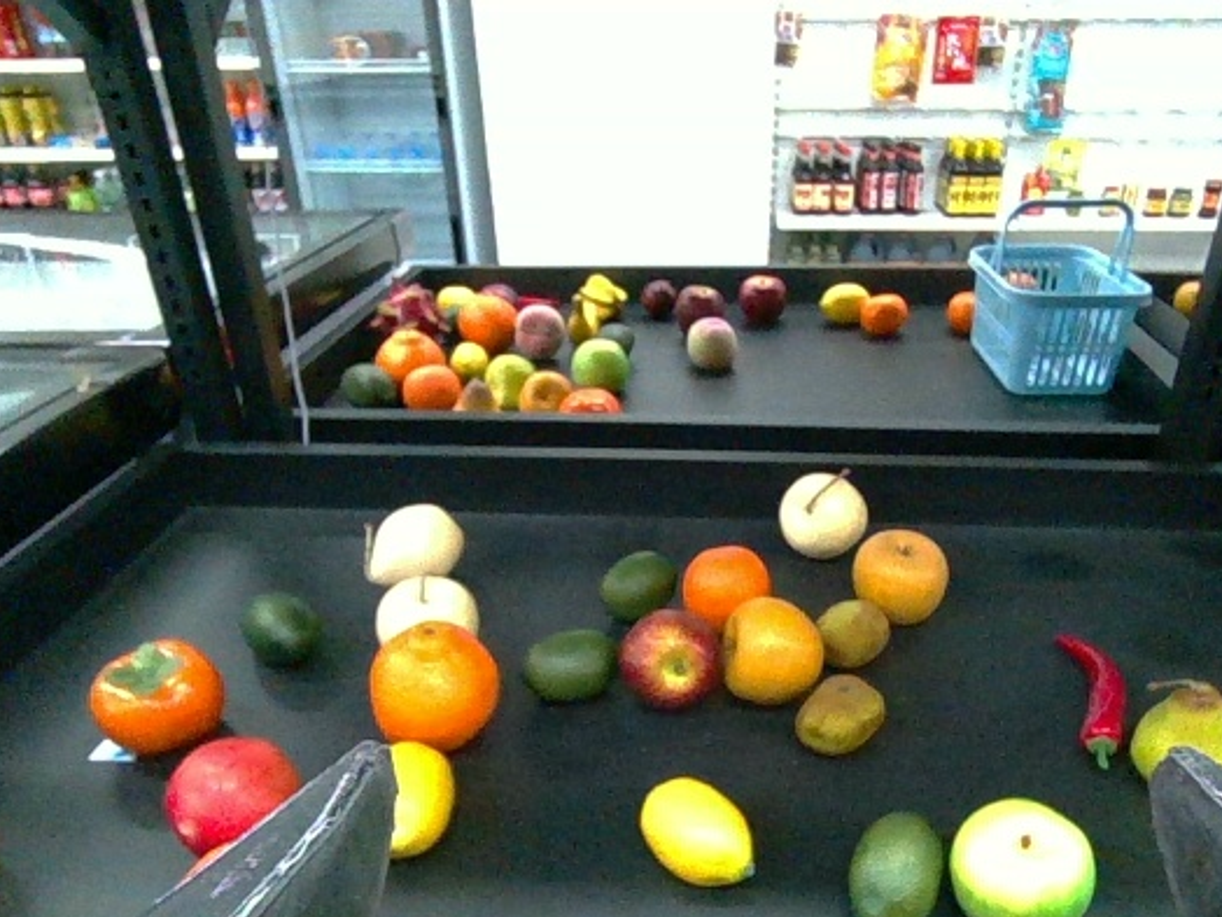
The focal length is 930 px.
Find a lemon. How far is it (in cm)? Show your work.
Position in the image: (696, 831)
Opposite edges: (652, 788), (745, 881)
Apparent size = √((745 - 652)² + (881 - 788)²) = 132 px
Real size ≈ 8.8 cm
Depth = focal length · real size / apparent size = 930 · 8.8 / 132 = 62.0 cm
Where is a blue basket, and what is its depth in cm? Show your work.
Position in the image: (1062, 316)
Opposite edges: (975, 297), (1150, 297)
Apparent size = 1150 - 975 = 175 px
Real size ≈ 26.5 cm
Depth = focal length · real size / apparent size = 930 · 26.5 / 175 = 140.8 cm
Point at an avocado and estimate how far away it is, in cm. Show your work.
Position in the image: (899, 871)
Opposite edges: (847, 872), (943, 872)
Apparent size = 943 - 847 = 96 px
Real size ≈ 5.9 cm
Depth = focal length · real size / apparent size = 930 · 5.9 / 96 = 57.2 cm
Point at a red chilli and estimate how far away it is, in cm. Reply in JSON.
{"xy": [1099, 696], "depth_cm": 74.3}
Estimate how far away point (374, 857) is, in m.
0.09
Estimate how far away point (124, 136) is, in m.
0.86
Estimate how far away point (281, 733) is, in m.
0.74
